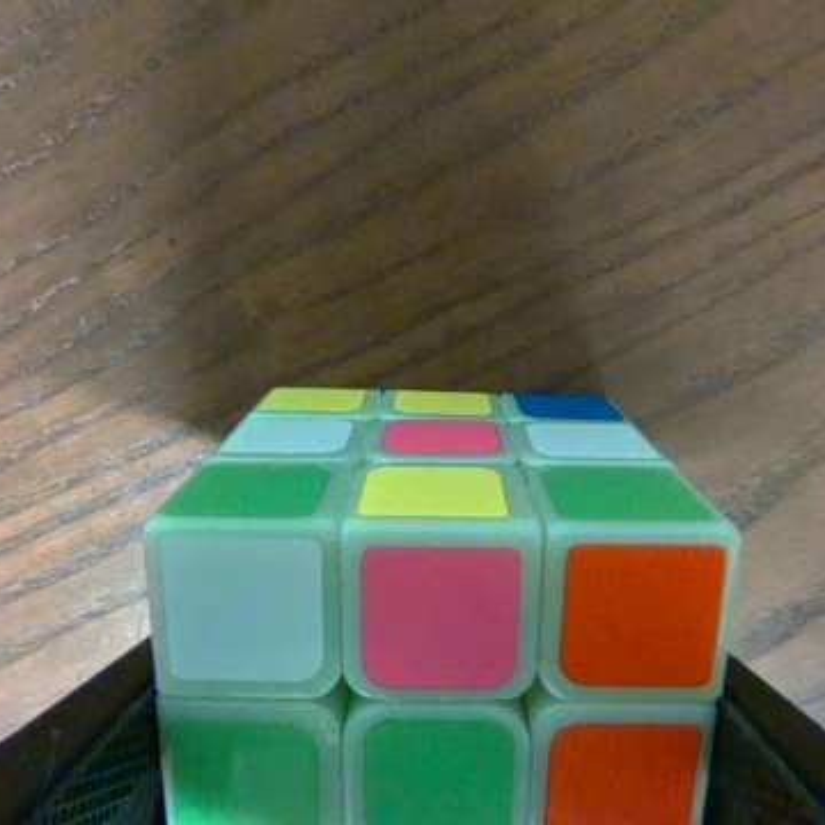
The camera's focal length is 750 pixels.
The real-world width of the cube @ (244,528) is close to 0.7 in.
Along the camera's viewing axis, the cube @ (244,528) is 2.7 in out.
